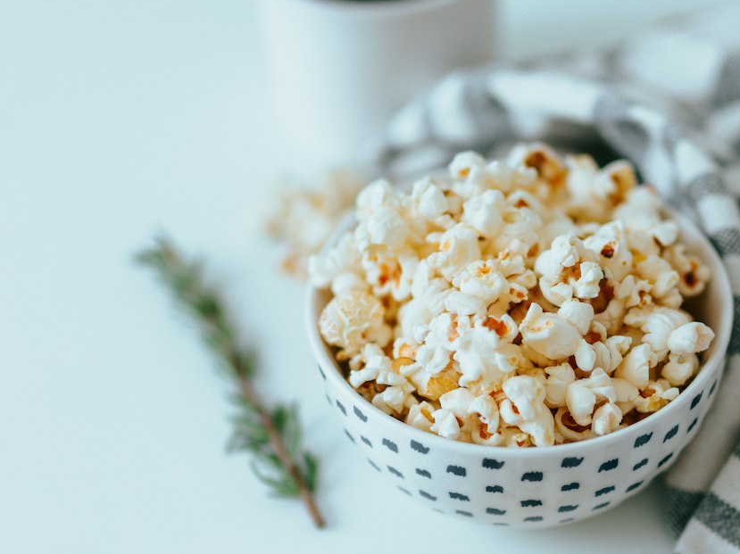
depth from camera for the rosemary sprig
Approximately 0.625 meters.
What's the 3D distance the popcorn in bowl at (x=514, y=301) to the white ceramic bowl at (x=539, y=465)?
Approximately 0.054 meters.
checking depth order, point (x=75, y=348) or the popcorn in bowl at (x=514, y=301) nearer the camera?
The popcorn in bowl at (x=514, y=301).
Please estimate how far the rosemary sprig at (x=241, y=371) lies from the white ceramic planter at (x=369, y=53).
Approximately 0.149 meters.
